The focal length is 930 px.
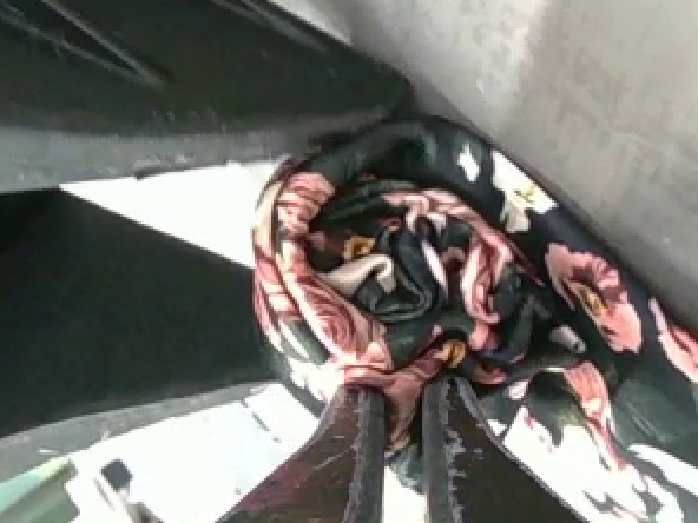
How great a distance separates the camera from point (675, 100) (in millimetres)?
103

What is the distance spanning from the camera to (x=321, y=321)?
0.424 ft

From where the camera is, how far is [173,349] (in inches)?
7.55

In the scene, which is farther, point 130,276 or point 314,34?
point 130,276

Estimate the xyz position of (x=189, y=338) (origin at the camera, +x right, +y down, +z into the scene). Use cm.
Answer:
(-3.2, 1.6, 19.4)

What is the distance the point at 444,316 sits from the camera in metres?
0.13

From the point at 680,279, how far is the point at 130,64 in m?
0.08

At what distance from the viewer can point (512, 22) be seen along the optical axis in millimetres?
118

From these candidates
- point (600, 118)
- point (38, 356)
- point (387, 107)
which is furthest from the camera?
point (38, 356)

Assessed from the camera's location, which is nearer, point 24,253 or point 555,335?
point 555,335

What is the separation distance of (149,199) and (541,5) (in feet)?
0.69

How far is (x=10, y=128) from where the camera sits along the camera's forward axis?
12.4 cm

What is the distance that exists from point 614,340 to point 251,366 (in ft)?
0.27

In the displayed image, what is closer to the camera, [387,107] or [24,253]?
[387,107]

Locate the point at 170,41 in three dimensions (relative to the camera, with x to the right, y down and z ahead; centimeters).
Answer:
(-2.6, -3.2, 13.8)

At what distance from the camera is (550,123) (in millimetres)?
123

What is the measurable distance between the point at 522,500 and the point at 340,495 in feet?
0.06

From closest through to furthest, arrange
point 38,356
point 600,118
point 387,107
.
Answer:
1. point 600,118
2. point 387,107
3. point 38,356

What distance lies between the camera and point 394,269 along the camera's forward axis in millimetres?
137

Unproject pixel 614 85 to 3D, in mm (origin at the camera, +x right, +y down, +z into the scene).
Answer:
(32, -21, 110)

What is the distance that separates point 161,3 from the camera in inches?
5.61
